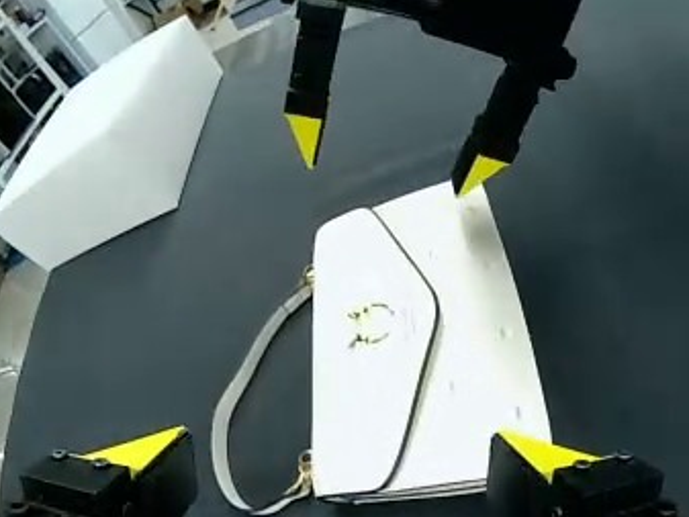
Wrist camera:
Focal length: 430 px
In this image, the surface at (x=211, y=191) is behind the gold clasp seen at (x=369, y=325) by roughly 26.4 centimetres.
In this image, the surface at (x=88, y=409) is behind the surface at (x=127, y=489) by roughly 31.7 centimetres.
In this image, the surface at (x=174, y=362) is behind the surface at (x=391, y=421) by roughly 16.4 centimetres.
